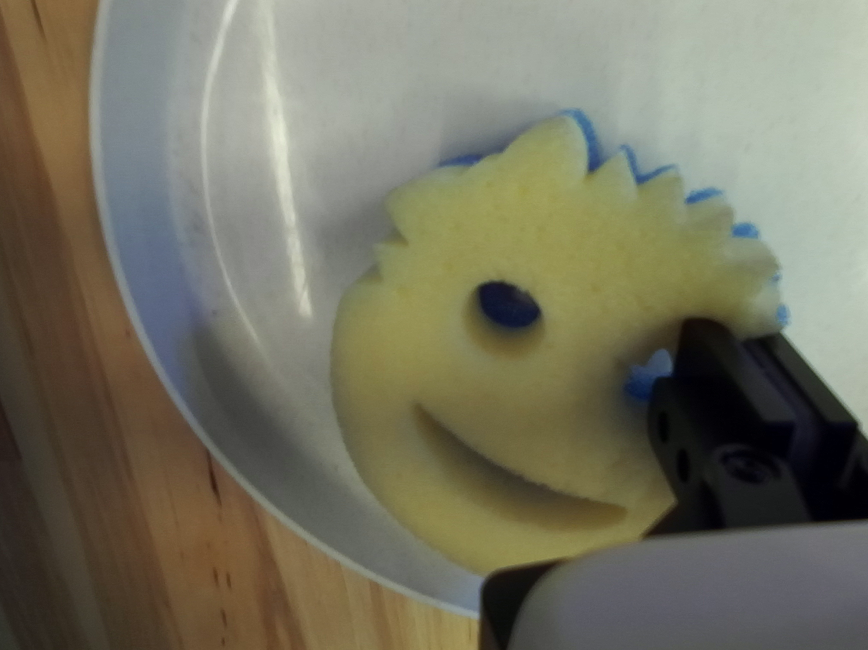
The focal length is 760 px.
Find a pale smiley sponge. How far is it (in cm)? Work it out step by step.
Location: (492, 421)
Opposite edges: (416, 534), (638, 173)
Size in the image = √((638 - 416)² + (534 - 173)²) = 424 px
Actual size ≈ 9.4 cm
Distance from the camera = focal length · actual size / size in the image = 760 · 9.4 / 424 = 16.8 cm
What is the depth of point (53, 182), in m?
0.20
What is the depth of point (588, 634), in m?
0.07
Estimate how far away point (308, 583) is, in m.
0.25
